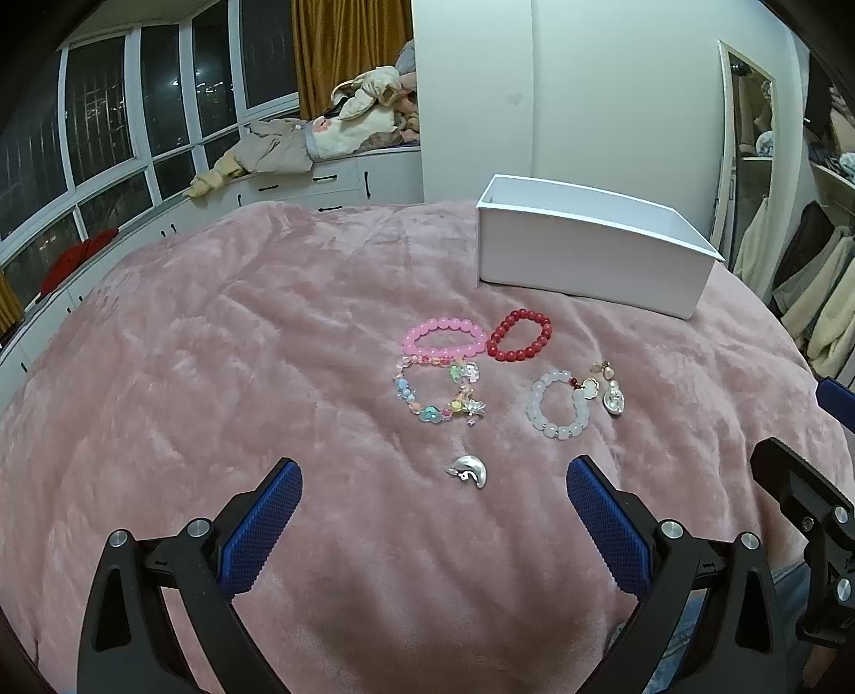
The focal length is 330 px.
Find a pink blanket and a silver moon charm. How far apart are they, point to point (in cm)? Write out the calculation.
Pink blanket: at (214, 347), depth ~ 29.9 cm
Silver moon charm: at (471, 471), depth ~ 21.5 cm
Difference across the image ~ 27.6 cm
Depth difference = 29.9 - 21.5 = 8.4 cm
Total distance = sqrt(difference across the image**2 + depth difference**2) = sqrt(27.6**2 + 8.4**2) = 28.8 cm
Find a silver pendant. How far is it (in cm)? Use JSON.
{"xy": [615, 399], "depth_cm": 25.0}
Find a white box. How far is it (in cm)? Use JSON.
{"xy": [593, 251], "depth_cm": 30.1}
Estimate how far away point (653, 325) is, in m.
0.30
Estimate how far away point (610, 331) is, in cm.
30.3
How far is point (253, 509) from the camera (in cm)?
7.4
